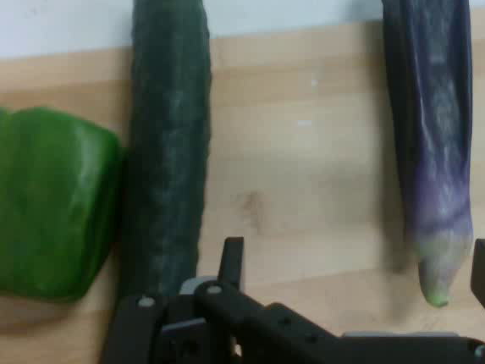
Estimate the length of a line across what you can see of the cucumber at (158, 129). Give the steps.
True span ≈ 3.7 cm
Edge pixels: (129, 128), (210, 132)
Apparent span = sqrt((210 - 129)^2 + (132 - 128)^2) = 81 px
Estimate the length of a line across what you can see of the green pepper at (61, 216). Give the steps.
True span ≈ 7.6 cm
Edge pixels: (61, 113), (61, 300)
Apparent span = 300 - 113 = 187 px
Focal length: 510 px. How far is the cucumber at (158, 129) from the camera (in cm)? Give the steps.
Depth = focal length * true span / apparent span = 510 * 3.7 / 81 = 23.3 cm
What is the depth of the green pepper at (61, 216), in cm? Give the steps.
Depth = focal length * true span / apparent span = 510 * 7.6 / 187 = 20.7 cm
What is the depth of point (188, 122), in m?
0.229
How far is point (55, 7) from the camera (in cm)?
30.1
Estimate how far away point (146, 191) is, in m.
0.219
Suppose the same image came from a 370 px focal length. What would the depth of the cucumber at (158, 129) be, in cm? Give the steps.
Depth = focal length * true span / apparent span = 370 * 3.7 / 81 = 16.9 cm
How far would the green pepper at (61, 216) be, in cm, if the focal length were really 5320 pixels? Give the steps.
Depth = focal length * true span / apparent span = 5320 * 7.6 / 187 = 216.2 cm
